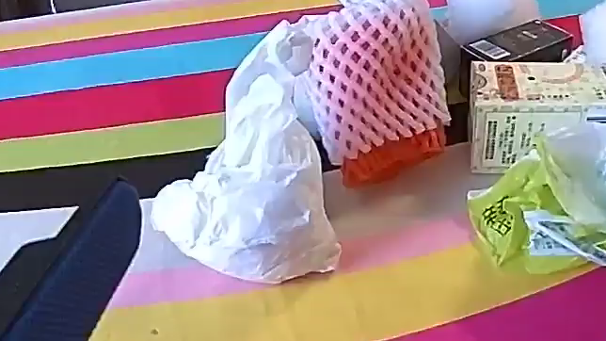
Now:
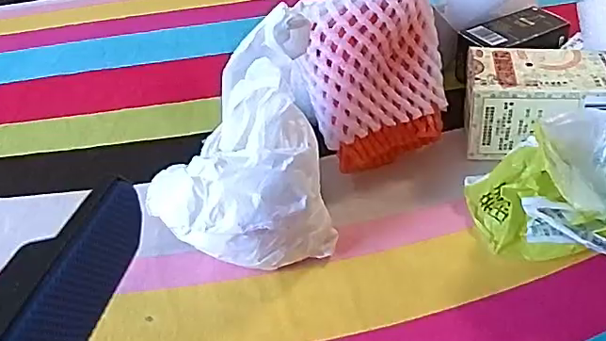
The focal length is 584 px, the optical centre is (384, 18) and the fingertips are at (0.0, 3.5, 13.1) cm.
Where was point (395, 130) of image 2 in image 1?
[398, 145]
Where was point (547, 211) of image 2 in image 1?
[548, 224]
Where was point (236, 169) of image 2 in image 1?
[240, 184]
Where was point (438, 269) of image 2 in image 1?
[441, 283]
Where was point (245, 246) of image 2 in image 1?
[248, 260]
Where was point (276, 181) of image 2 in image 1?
[279, 196]
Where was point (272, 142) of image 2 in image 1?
[275, 157]
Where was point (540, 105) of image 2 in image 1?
[542, 119]
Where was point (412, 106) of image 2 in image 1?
[415, 121]
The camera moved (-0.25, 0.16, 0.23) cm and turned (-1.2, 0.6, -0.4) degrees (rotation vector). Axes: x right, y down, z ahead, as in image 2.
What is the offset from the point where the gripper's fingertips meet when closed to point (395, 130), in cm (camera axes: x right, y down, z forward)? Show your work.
Match in image 1: (398, 145)
Lens distortion: small
Corrected for the turn = (398, 145) rotated by (1.2, -0.6, 0.4) degrees = (391, 132)
Shift in x = 391 - 395 = -4 px, too small to triangulate
Depth ≈ 33.1 cm
Right of the camera = (x - centre x) × depth / focal length = (395 - 384) × 33.1 / 584 = 0.6 cm
Down from the camera = (y - centre y) × depth / focal length = (130 - 18) × 33.1 / 584 = 6.3 cm
Offset = (right, down, depth) - fingertips = (0.6, 6.3, 33.1) - (0.0, 3.5, 13.1) = (0.6, 2.8, 20.0) cm
Between the fingers? no
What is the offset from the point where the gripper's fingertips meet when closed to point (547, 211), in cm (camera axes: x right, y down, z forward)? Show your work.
Match in image 1: (548, 224)
Lens distortion: too large to triangulate
Depth ≈ 24.9 cm
Right of the camera ≈ 7.4 cm
Down from the camera ≈ 8.8 cm
Offset = (right, down, depth) - fingertips = (7.4, 8.8, 24.9) - (0.0, 3.5, 13.1) = (7.4, 5.3, 11.8) cm
Between the fingers? no
